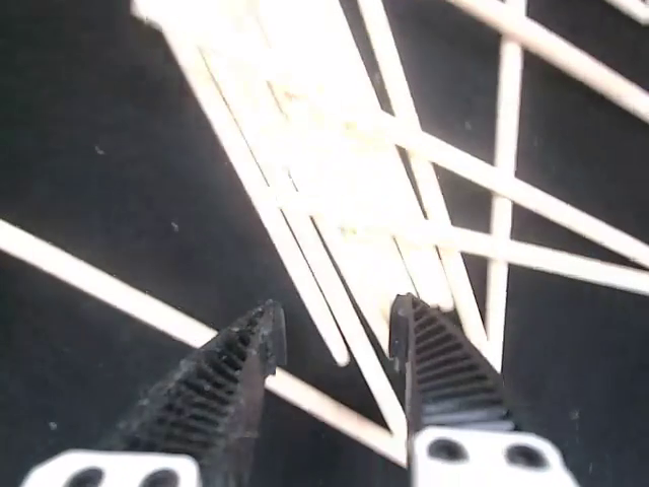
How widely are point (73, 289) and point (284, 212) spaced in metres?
0.057

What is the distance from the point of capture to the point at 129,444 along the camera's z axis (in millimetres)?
79

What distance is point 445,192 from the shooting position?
13.7 cm

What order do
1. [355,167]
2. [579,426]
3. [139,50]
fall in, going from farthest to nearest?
[579,426], [355,167], [139,50]

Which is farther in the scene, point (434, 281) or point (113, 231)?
point (434, 281)

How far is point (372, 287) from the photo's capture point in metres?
0.138

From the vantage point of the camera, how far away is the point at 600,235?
0.154 meters

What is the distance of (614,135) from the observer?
0.481ft

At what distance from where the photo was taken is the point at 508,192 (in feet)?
0.466

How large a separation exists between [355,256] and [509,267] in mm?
52

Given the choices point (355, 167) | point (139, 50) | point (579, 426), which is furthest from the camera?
point (579, 426)

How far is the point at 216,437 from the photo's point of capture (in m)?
0.084

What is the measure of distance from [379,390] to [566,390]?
0.229 ft

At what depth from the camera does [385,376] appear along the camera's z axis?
14.4 centimetres

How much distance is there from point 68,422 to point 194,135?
0.273 ft

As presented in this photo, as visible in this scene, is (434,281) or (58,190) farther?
(434,281)

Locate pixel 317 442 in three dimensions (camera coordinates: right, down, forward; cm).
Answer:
(-0.1, 6.3, 14.2)

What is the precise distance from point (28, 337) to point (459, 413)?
10.4cm

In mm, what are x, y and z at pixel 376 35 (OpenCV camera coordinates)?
(15, -55, 124)

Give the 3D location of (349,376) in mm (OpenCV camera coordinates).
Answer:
(9, 42, 141)

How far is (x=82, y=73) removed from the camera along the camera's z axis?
0.110 metres

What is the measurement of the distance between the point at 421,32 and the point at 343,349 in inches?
3.64

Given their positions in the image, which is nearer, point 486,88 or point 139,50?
point 139,50
